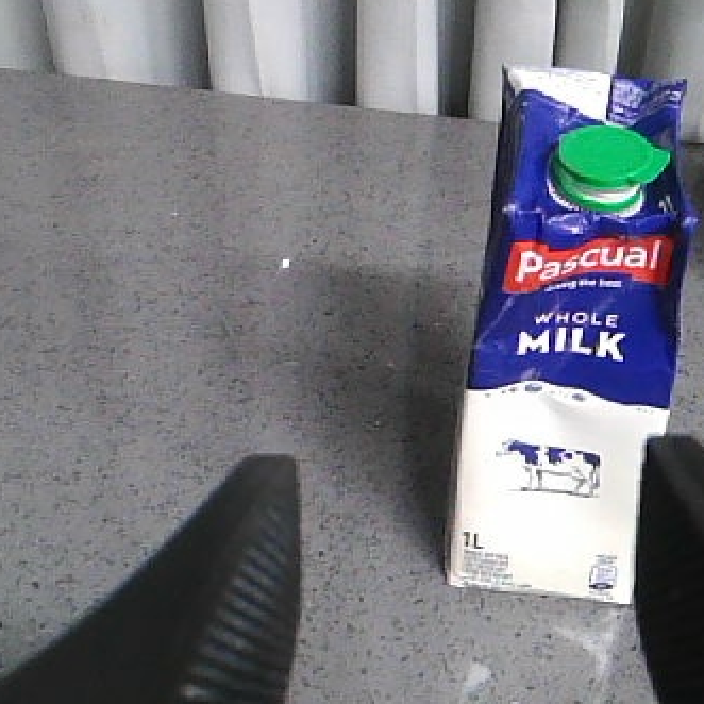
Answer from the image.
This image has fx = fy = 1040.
Question: Need the milk's length.
Answer: approx. 0.205 metres

Question: 0.2 metres of clearance, enough for the milk?
Answer: yes

